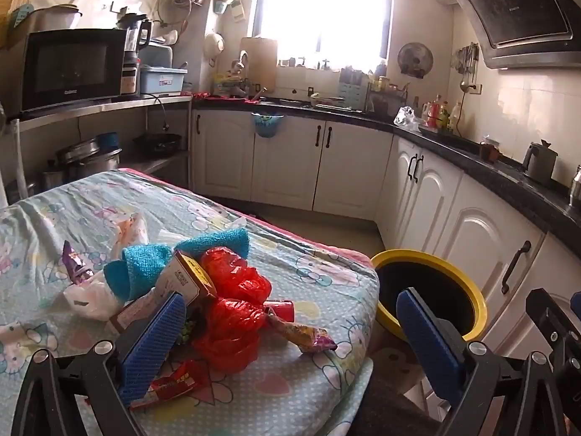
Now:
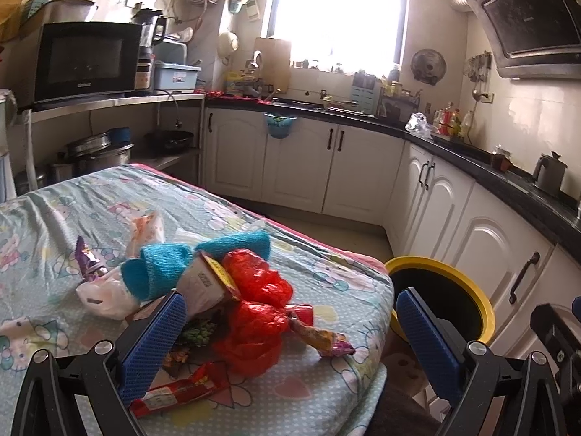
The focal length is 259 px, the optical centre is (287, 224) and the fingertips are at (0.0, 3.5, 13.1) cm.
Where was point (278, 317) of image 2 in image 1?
[255, 313]
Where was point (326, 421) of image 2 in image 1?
[306, 418]
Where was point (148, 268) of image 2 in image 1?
[129, 269]
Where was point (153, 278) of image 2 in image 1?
[133, 279]
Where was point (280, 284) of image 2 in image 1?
[257, 281]
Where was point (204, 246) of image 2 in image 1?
[182, 246]
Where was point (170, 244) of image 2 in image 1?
[151, 245]
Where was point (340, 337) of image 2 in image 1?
[322, 333]
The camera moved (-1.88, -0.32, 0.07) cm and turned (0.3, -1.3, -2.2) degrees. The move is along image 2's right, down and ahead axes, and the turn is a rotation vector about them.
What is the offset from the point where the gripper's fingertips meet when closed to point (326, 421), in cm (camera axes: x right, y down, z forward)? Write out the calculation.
Match in image 1: (306, 418)
Lens distortion: too large to triangulate
Depth by eye: about 17.0 cm
Right of the camera: about 3.2 cm
Down from the camera: about 16.7 cm
From the fingertips = (right, down, depth) - fingertips = (3.2, 16.7, 17.0) - (0.0, 3.5, 13.1) = (3.2, 13.2, 3.9) cm
If I closed now, would that point be between the fingertips? no
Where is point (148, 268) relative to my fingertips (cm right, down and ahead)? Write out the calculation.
Match in image 1: (129, 269)
Lens distortion: too large to triangulate
Depth by eye: about 21.2 cm
Right of the camera: about -12.9 cm
Down from the camera: about 4.1 cm
From the fingertips = (right, down, depth) - fingertips = (-12.9, 4.1, 21.2) - (0.0, 3.5, 13.1) = (-12.9, 0.6, 8.1) cm
If I closed now, would that point be between the fingertips? no
